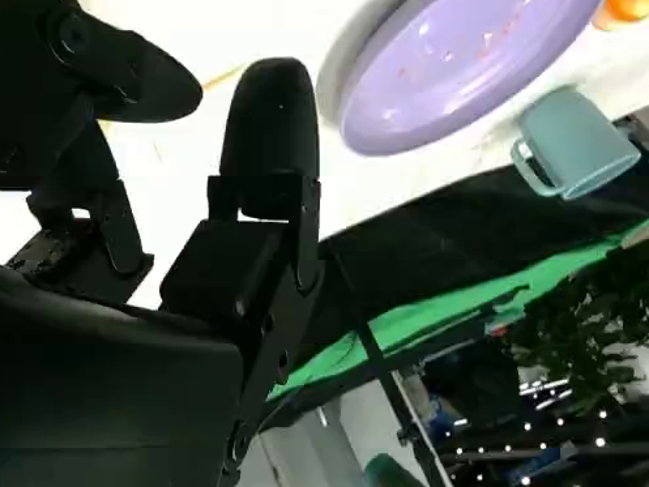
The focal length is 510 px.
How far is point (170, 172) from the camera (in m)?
0.363
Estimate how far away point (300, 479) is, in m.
2.021
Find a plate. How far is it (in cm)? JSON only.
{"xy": [474, 35], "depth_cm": 35.9}
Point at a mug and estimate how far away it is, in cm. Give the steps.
Position in the image: (572, 145)
Endpoints: (531, 104), (599, 187)
Span in pixels = sqrt((599 - 531)^2 + (187 - 104)^2) = 107 px
Actual span: about 11.5 cm
Depth = focal length * actual span / span in pixels = 510 * 11.5 / 107 = 54.8 cm
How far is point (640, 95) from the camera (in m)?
0.649
